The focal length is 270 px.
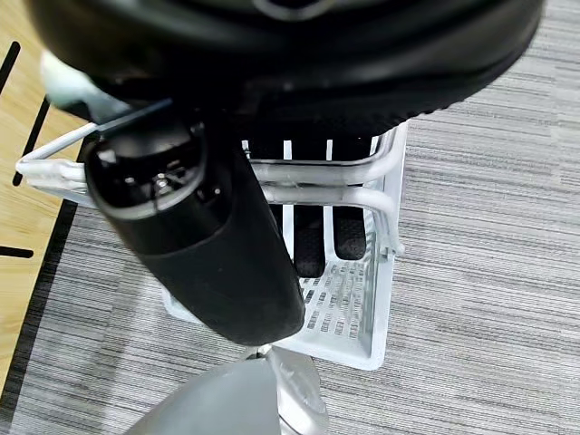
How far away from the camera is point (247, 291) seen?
0.06 metres

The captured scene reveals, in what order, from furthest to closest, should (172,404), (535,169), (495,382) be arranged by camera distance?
(535,169) > (495,382) > (172,404)

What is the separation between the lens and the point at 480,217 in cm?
63.3

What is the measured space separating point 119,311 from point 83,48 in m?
0.73

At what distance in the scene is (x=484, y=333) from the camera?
0.58 m

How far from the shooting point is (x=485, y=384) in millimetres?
559

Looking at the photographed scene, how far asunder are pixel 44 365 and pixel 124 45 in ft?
2.80

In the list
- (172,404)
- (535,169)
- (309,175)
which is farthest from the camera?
(535,169)

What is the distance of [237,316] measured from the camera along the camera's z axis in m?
0.07

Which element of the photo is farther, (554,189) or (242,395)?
(554,189)

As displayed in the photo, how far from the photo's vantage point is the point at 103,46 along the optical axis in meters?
0.04

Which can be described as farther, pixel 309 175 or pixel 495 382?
pixel 495 382

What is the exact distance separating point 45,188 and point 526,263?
0.81 m

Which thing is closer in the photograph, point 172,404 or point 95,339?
point 172,404

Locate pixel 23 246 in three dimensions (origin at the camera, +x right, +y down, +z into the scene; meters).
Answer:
(-0.520, 0.043, 0.535)

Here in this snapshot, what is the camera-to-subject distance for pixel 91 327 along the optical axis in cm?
62.8

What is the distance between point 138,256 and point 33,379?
850 mm

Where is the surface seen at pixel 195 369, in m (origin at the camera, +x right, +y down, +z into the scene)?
(-0.203, 0.312, 0.596)

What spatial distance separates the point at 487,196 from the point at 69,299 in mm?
1007

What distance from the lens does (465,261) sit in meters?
0.61

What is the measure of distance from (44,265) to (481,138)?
1.10 m

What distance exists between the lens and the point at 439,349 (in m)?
0.58

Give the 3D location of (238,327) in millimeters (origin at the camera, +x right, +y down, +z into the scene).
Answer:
(-13, 28, 74)
